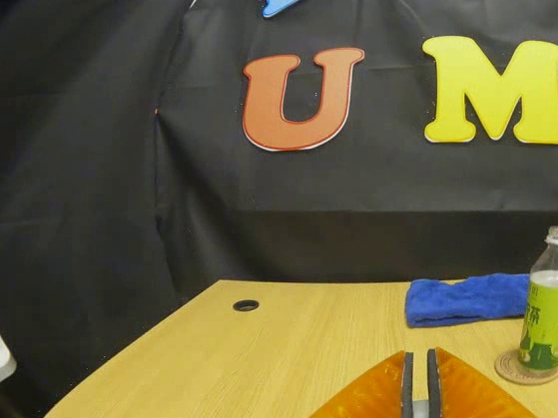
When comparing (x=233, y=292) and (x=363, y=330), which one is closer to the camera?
(x=363, y=330)

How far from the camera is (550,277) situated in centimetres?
21.2

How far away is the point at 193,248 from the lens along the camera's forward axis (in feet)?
2.731

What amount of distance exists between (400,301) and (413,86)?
0.509 metres

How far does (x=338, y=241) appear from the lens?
2.170 feet

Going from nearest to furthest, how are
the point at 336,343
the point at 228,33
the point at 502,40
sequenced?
the point at 336,343 < the point at 502,40 < the point at 228,33

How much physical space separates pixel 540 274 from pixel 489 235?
1.126 feet

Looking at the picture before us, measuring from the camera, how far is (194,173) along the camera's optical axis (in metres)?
0.806

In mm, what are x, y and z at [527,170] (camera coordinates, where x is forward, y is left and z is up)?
(484, -479, 99)

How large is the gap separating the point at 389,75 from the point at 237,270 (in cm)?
62.9

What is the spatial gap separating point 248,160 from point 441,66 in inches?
19.54

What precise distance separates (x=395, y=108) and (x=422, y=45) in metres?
0.192

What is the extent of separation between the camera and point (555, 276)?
8.19 inches

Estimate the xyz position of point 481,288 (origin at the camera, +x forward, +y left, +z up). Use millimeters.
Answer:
(438, -330, -156)

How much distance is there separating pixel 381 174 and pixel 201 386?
1.759 ft

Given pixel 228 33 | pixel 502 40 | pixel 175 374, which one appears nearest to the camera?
pixel 175 374

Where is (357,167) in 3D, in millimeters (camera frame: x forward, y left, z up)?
(640, -160, 99)

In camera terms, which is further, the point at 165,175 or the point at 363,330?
the point at 165,175

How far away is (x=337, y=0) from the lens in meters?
0.687

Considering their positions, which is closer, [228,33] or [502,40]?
[502,40]

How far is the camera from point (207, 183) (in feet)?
2.600

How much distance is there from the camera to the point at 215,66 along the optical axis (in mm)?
801

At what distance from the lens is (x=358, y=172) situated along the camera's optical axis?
0.638m
